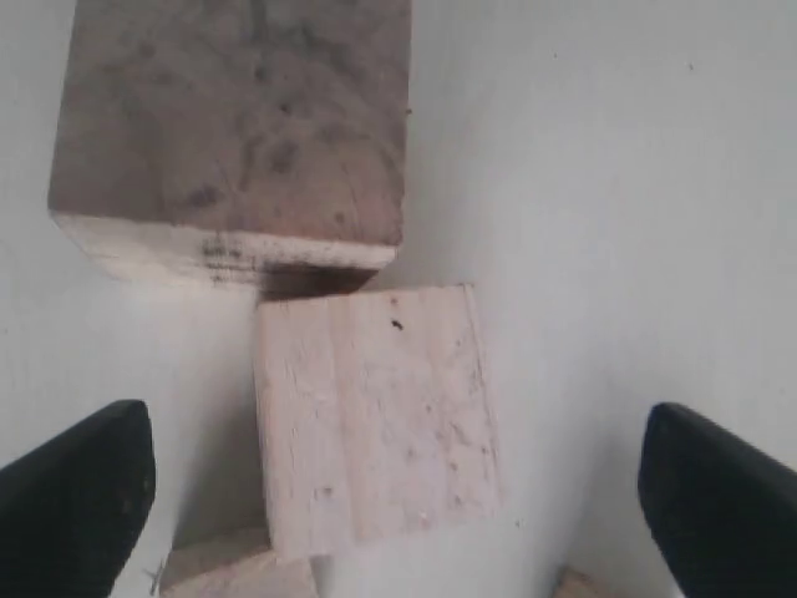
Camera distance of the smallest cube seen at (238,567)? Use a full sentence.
The range from the camera to the smallest cube seen at (238,567) is 6.5 inches.
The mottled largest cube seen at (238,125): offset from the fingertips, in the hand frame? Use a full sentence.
The TCP reaches the mottled largest cube seen at (238,125) after a tool-frame translation of 1.5 inches to the left, 2.2 inches up and 1.7 inches forward.
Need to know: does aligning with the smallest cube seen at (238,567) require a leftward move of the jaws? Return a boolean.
true
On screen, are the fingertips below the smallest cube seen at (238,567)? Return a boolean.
False.
